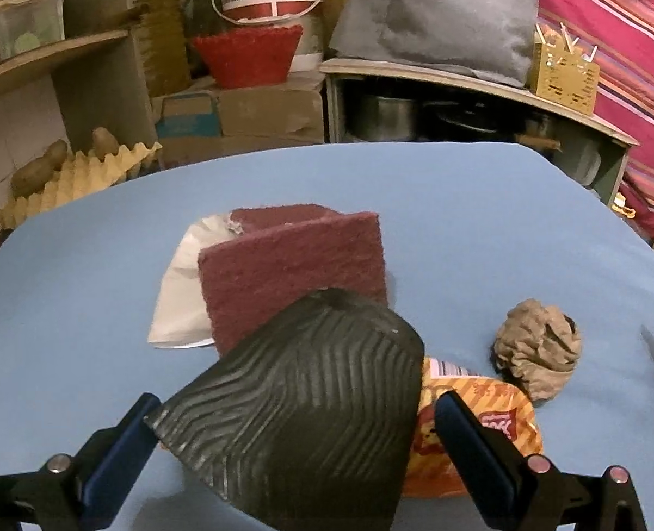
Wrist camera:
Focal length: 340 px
What's the camera depth reading for pixel [257, 281], in inches? Format: JSON

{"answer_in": 5.7}

From the camera, how far is pixel [272, 469], in inches? Format: JSON

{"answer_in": 2.9}

Please report the distance between the lens and pixel [327, 202]. Use inches. Format: JSON

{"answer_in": 10.4}

Estimate the distance that separates pixel [272, 469] and pixel [327, 202]. Use inches. Format: JSON

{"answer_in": 8.5}

Camera distance of pixel [294, 402], in inches? Format: JSON

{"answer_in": 3.3}

Which of the two, pixel [96, 300] or pixel [350, 131], is further from the camera? Format: JSON

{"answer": "pixel [350, 131]"}

How far is it from pixel [96, 300] over to pixel [257, 281], in inches? Format: JSON

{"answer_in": 5.2}

